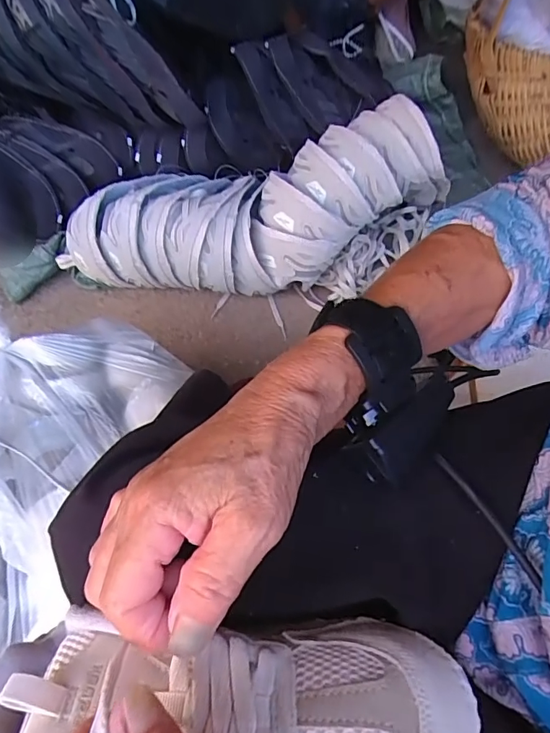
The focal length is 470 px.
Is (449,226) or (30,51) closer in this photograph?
(449,226)

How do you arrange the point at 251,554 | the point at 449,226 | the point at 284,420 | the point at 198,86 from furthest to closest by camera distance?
1. the point at 198,86
2. the point at 449,226
3. the point at 284,420
4. the point at 251,554

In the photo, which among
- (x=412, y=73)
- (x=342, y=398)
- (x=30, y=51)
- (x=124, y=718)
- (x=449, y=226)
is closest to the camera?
(x=124, y=718)

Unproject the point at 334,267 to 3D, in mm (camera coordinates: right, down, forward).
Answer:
(86, -142, 680)

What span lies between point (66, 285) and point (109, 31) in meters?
0.335

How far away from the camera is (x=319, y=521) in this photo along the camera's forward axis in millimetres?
246

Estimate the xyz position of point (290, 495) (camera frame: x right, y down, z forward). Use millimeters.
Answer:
(6, 54, 196)

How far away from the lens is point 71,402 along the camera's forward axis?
445 mm

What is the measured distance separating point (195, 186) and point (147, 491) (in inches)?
21.95

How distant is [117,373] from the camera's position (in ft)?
1.500

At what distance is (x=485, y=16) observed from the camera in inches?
28.84

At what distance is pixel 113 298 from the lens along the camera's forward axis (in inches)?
28.00

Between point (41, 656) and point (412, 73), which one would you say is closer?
point (41, 656)

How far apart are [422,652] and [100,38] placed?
0.670 meters

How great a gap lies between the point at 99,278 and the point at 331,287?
13.11 inches

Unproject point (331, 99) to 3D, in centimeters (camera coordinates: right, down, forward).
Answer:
(8.2, -38.5, 68.2)

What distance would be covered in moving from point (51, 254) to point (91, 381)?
0.326 metres

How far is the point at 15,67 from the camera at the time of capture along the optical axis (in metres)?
0.569

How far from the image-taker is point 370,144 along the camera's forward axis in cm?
61.4

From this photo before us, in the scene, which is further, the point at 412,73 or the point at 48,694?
the point at 412,73

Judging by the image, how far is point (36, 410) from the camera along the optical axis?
0.447m

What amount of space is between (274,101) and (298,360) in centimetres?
60.0

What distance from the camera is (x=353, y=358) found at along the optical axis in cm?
22.3
